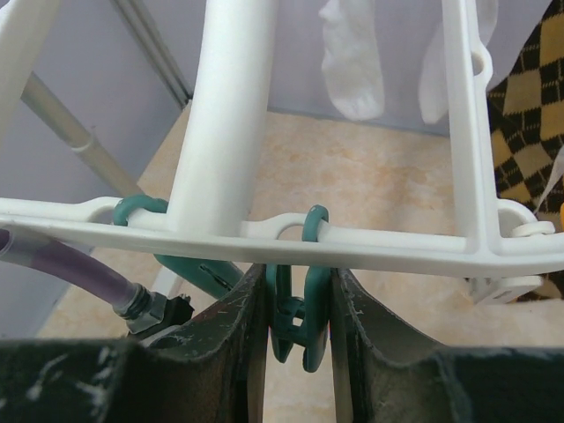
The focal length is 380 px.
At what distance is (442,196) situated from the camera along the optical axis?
53.4 cm

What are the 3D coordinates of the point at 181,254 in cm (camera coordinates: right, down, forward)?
(-3.1, 1.3, 12.0)

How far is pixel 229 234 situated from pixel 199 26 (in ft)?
2.02

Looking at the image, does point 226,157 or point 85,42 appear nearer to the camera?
point 226,157

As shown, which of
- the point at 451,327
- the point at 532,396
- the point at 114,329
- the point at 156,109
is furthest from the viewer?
the point at 156,109

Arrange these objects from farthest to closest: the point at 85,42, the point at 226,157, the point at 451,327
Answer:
the point at 85,42, the point at 451,327, the point at 226,157

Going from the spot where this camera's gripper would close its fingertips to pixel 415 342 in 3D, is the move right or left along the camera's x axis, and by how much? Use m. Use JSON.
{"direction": "right", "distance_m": 0.018}

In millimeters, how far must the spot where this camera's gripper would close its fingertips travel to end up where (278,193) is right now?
461

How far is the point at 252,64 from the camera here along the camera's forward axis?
0.441ft

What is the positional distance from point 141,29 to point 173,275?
42.0cm

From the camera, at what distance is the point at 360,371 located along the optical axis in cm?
6.4

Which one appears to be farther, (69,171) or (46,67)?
(69,171)

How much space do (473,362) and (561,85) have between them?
12.52 inches

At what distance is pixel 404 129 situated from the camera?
0.61 m

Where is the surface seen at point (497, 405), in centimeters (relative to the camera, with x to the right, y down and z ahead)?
(1.7, 1.6, 2.9)

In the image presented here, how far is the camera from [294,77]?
2.101 feet

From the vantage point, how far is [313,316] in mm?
121

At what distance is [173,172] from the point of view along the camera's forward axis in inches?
26.82

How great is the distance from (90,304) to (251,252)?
1.830 feet

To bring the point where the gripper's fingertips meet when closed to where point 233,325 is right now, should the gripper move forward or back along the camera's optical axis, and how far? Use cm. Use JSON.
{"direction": "back", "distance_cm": 6.5}

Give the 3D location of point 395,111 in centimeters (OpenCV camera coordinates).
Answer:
(18.3, -16.1, 60.3)

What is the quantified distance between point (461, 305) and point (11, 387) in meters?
0.50

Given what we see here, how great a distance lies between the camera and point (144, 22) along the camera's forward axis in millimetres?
658

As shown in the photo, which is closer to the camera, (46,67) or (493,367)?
(493,367)

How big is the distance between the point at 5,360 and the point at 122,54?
0.73 meters

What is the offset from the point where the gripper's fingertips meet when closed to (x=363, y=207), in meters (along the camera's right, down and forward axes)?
(0.113, -0.027, 0.408)

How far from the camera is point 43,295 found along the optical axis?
62.4 cm
